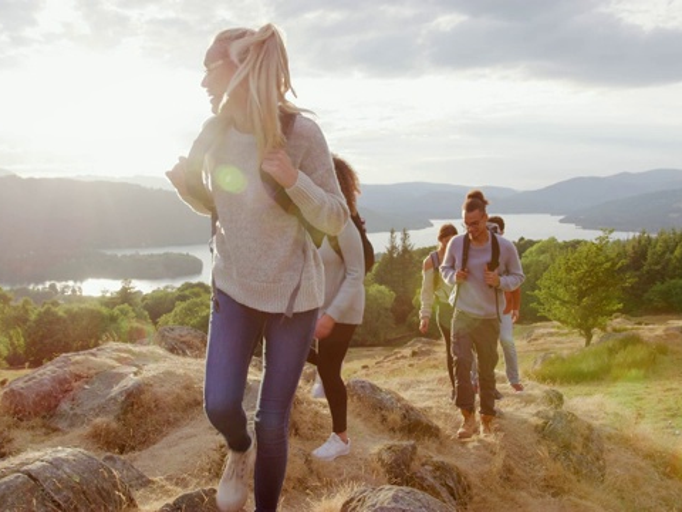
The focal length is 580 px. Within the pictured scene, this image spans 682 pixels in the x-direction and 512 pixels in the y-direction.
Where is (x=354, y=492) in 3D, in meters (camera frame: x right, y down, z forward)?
(0.09, 1.64, 3.99)

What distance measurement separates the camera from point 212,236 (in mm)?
3345

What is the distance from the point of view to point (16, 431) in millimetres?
7272

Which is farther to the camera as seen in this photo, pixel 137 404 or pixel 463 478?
pixel 137 404

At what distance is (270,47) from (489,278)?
4.85 meters

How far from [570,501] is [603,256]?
2211 cm

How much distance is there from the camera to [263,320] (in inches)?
123

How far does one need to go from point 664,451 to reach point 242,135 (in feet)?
27.9

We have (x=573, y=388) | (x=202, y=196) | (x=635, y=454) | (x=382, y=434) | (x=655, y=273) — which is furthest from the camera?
(x=655, y=273)

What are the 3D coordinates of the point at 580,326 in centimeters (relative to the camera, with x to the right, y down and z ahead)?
(1114, 327, 2629)

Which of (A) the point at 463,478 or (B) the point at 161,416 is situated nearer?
(A) the point at 463,478

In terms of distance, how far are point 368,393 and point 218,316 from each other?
16.3ft

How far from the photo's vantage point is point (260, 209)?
2.99 meters

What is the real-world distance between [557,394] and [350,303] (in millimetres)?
6982

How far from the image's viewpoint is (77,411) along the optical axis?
754 centimetres

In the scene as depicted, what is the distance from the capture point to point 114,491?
3981 millimetres

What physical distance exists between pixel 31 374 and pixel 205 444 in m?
3.71

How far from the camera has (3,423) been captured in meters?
7.22

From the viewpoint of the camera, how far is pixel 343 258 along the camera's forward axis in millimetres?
5239

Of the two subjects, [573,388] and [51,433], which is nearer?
[51,433]

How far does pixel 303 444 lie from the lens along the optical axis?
625 cm

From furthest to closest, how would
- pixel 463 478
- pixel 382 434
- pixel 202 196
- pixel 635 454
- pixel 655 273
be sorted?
pixel 655 273, pixel 635 454, pixel 382 434, pixel 463 478, pixel 202 196

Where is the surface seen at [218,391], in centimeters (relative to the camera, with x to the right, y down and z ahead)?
(-64, 71, 305)
